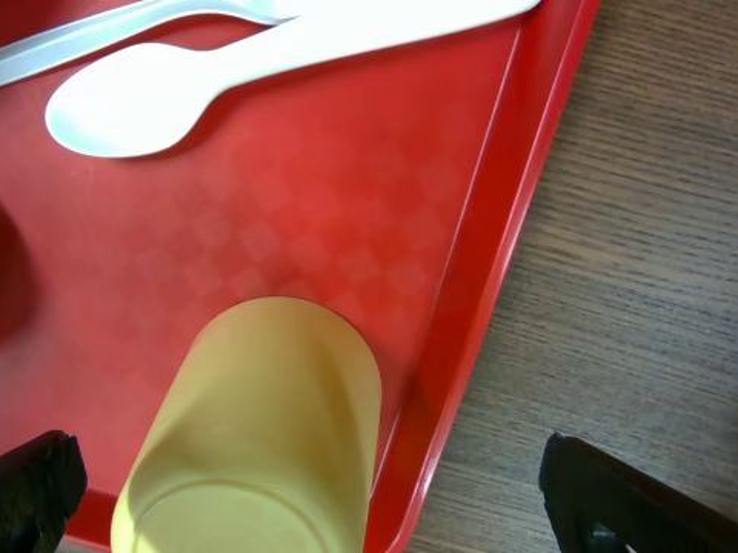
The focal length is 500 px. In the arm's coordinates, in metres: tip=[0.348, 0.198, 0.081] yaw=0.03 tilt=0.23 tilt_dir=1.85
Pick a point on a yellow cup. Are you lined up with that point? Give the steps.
Yellow cup: at (249, 481)
Going straight down, the gripper lands at: (318, 390)
Gap right in the picture ≈ -0.012 m
Gap up in the picture ≈ -0.007 m
Picture right, in the arm's axes = (cos(yaw), sin(yaw)) = (cos(0.03), sin(0.03)) = (1.000, 0.030)
Picture up, in the arm's axes = (-sin(yaw), cos(yaw)) = (-0.030, 1.000)
Move = gap right × picture right + gap up × picture up = -0.012 × (1.000, 0.030) + (-0.007) × (-0.030, 1.000) = (-0.012, -0.007) m
Target = tip + move = (0.348, 0.198) + (-0.012, -0.007) = (0.336, 0.191) m
Distance to move = √((-0.012)² + (-0.007)²) = 0.014 m
Lined up (within 0.02 m)? 0.014 < 0.02, so yes
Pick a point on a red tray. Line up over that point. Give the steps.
Red tray: at (339, 194)
Going straight down, the gripper lands at: (318, 390)
Gap right in the picture ≈ 0.003 m
Gap up in the picture ≈ 0.046 m
Picture right, in the arm's axes = (cos(yaw), sin(yaw)) = (cos(0.03), sin(0.03)) = (1.000, 0.030)
Picture up, in the arm's axes = (-sin(yaw), cos(yaw)) = (-0.030, 1.000)
Move = gap right × picture right + gap up × picture up = 0.003 × (1.000, 0.030) + 0.046 × (-0.030, 1.000) = (0.002, 0.046) m
Target = tip + move = (0.348, 0.198) + (0.002, 0.046) = (0.350, 0.244) m
Distance to move = √(0.002² + 0.046²) = 0.046 m
Lined up before the move (within 0.02 m)? 0.046 ≥ 0.02, so no
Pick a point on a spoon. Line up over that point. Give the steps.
Spoon: at (129, 105)
Going straight down, the gripper lands at: (318, 390)
Gap right in the picture ≈ -0.064 m
Gap up in the picture ≈ 0.074 m
Picture right, in the arm's axes = (cos(yaw), sin(yaw)) = (cos(0.03), sin(0.03)) = (1.000, 0.030)
Picture up, in the arm's axes = (-sin(yaw), cos(yaw)) = (-0.030, 1.000)
Move = gap right × picture right + gap up × picture up = -0.064 × (1.000, 0.030) + 0.074 × (-0.030, 1.000) = (-0.066, 0.072) m
Target = tip + move = (0.348, 0.198) + (-0.066, 0.072) = (0.282, 0.270) m
Distance to move = √((-0.066)² + 0.072²) = 0.098 m
Lined up before the move (within 0.02 m)? 0.098 ≥ 0.02, so no
